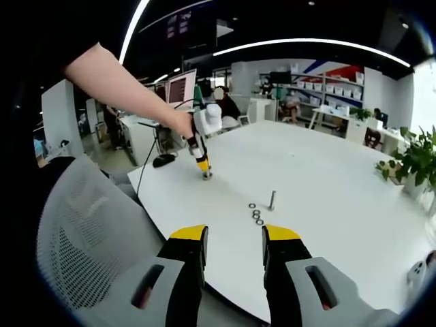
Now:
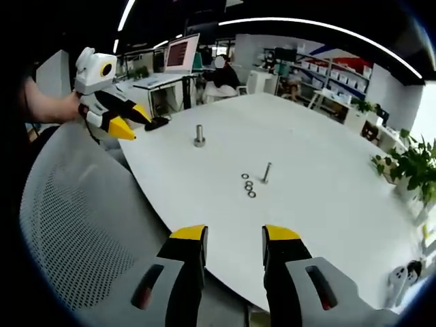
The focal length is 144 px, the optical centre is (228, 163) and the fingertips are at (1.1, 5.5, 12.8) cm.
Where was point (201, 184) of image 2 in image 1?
[210, 216]
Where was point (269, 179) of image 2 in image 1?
[275, 206]
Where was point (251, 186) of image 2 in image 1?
[259, 214]
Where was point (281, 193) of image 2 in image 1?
[288, 217]
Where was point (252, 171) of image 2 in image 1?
[258, 200]
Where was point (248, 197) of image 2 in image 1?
[256, 225]
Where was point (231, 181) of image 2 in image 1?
[239, 211]
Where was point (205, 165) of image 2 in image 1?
[213, 198]
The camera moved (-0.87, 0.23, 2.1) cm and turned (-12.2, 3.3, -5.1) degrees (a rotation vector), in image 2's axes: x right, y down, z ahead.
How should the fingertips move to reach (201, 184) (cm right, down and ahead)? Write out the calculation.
In image 1: (210, 216)
Lens distortion: small
Without the rotation = (210, 216) rotated by (12.2, -3.3, 5.1) degrees = (200, 182)
Disparity in y = 182 - 184 = -2 px, too small to triangulate
Estimated depth ≈ 33.3 cm
Right of the camera = (x - centre x) * depth / focal length = (201 - 228) * 33.3 / 144 = -6.2 cm
Down from the camera = (y - centre y) * depth / focal length = (184 - 163) * 33.3 / 144 = 4.9 cm
From the fingertips = (right, down, depth) - fingertips = (-6.2, 4.9, 33.3) - (1.1, 5.5, 12.8) = (-7.3, -0.6, 20.5) cm
Between the fingers? no
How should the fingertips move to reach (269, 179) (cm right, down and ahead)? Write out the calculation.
In image 1: (275, 206)
Lens distortion: small
Without the rotation = (275, 206) rotated by (12.2, -3.3, 5.1) degrees = (262, 177)
Disparity in x = 262 - 269 = -7 px, too small to triangulate
Estimated depth ≈ 35.6 cm
Right of the camera ≈ 10.5 cm
Down from the camera ≈ 4.0 cm
From the fingertips = (right, down, depth) - fingertips = (10.5, 4.0, 35.6) - (1.1, 5.5, 12.8) = (9.4, -1.5, 22.8) cm
Between the fingers? no
